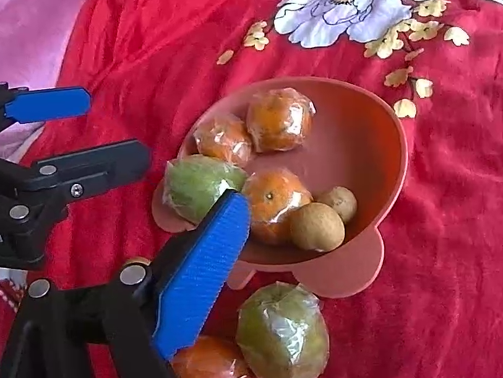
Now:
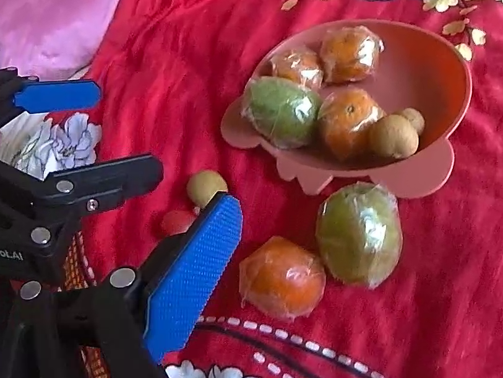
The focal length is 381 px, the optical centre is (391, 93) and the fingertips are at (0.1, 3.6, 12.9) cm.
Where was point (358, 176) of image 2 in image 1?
[280, 273]
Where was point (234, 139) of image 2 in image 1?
[163, 220]
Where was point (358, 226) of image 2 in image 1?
[272, 338]
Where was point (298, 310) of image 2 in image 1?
out of view
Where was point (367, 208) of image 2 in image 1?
[282, 318]
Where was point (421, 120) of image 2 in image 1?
[352, 201]
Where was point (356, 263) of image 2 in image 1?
[275, 374]
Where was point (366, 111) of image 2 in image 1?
[286, 197]
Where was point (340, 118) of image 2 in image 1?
[258, 207]
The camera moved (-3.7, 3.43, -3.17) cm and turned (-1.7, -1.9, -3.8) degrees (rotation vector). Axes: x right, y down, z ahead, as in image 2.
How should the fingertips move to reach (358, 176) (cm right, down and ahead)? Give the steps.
Match in image 1: (280, 273)
Lens distortion: too large to triangulate
Depth ≈ 20.9 cm
Right of the camera ≈ -1.9 cm
Down from the camera ≈ 4.7 cm
Offset = (right, down, depth) − fingertips = (-1.9, 4.7, 20.9) − (0.1, 3.6, 12.9) = (-2.0, 1.1, 8.0) cm
Between the fingers? no
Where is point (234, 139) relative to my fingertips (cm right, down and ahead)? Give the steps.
Match in image 1: (163, 220)
Lens distortion: too large to triangulate
Depth ≈ 23.5 cm
Right of the camera ≈ -10.4 cm
Down from the camera ≈ 3.0 cm
Offset = (right, down, depth) − fingertips = (-10.4, 3.0, 23.5) − (0.1, 3.6, 12.9) = (-10.5, -0.6, 10.6) cm
Between the fingers? no
